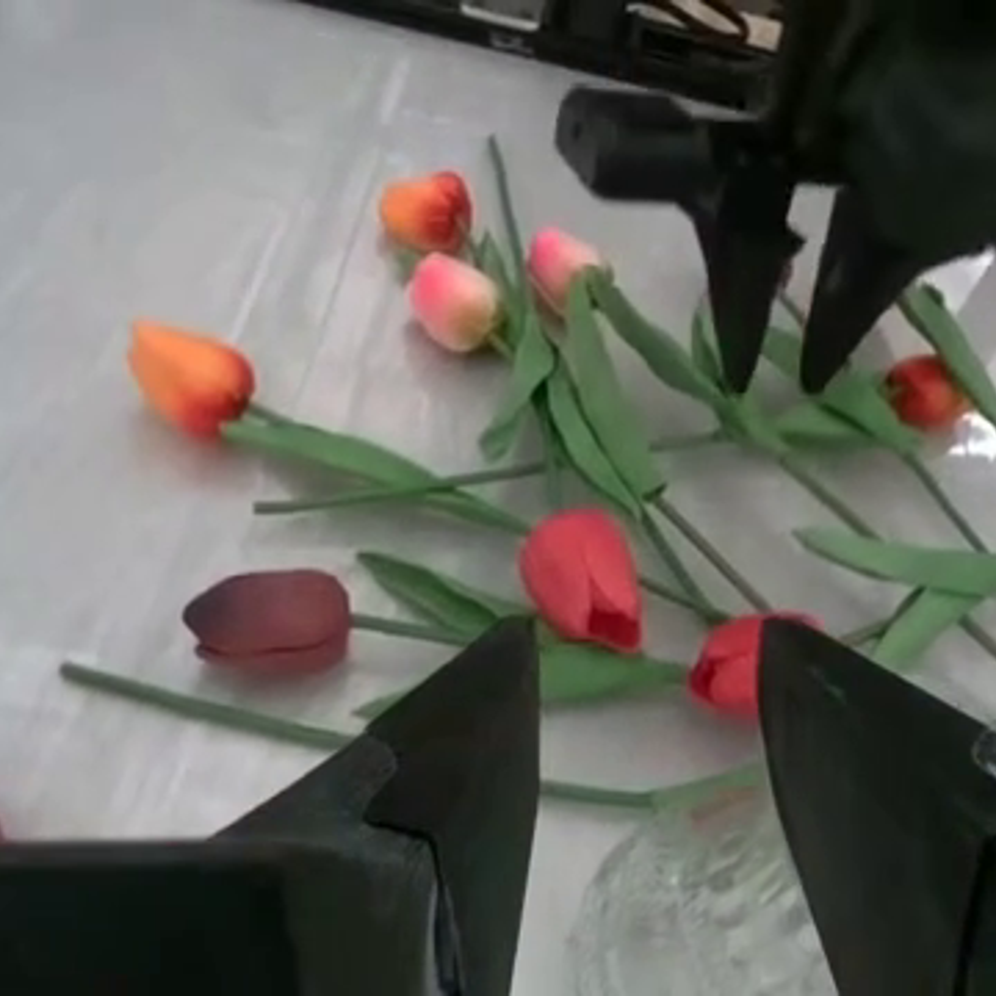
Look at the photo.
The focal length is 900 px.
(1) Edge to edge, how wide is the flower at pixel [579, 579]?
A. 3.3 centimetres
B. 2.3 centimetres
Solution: A.
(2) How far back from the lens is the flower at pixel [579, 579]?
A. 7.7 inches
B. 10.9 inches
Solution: B.
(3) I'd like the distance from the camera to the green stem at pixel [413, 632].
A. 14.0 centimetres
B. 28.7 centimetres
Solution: B.
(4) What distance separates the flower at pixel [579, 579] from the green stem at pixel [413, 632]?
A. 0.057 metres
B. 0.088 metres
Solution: A.
